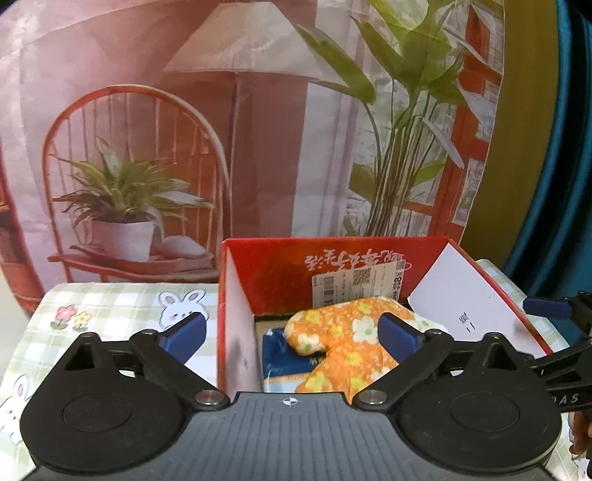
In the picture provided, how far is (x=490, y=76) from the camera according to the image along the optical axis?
35.0cm

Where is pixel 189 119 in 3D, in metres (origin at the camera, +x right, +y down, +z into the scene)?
(-0.165, -0.205, 0.387)

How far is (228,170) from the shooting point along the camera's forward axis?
0.441 meters

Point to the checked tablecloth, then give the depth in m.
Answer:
(111, 307), 0.346 m

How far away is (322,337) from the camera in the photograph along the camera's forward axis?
0.270m

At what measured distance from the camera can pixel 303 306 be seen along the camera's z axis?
35.5 centimetres

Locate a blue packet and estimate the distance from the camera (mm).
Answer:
(285,366), 262 mm

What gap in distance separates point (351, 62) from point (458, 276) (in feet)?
1.174

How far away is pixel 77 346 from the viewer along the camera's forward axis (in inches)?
2.77

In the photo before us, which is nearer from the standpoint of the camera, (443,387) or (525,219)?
(443,387)

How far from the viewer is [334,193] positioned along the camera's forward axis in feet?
1.576

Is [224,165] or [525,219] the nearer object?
[224,165]

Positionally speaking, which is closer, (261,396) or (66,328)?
(261,396)

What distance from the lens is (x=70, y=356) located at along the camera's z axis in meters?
0.065

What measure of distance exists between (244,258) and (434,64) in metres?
0.450

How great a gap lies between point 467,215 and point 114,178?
0.737 metres

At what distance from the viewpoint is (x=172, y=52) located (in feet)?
1.055

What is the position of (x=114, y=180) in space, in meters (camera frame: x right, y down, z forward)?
(-0.333, -0.123, 0.424)

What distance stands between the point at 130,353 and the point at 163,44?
0.452 meters
